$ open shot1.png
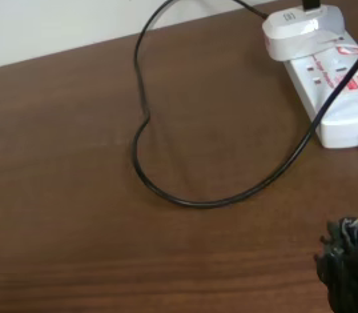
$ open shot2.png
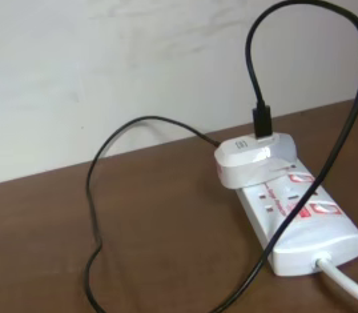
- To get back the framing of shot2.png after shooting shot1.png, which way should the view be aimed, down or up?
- up
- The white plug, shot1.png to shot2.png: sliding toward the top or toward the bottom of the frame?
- toward the bottom
